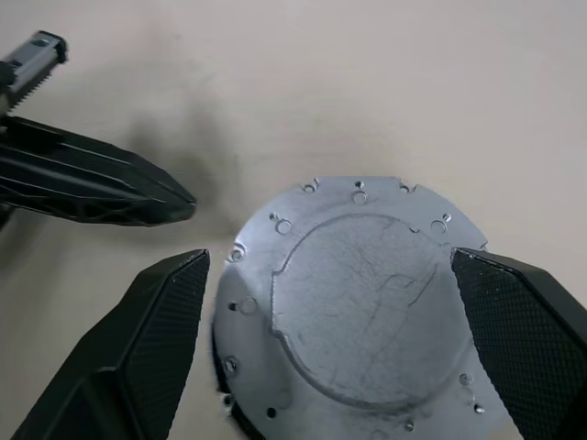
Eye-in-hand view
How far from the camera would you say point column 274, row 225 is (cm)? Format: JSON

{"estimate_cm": 10.8}

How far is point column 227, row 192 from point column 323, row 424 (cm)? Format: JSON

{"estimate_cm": 12.1}

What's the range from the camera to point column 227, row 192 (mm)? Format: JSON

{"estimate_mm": 183}

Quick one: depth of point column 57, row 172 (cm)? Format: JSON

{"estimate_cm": 13.0}

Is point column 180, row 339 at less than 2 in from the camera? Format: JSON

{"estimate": false}

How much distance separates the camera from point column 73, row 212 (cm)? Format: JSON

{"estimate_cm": 13.6}

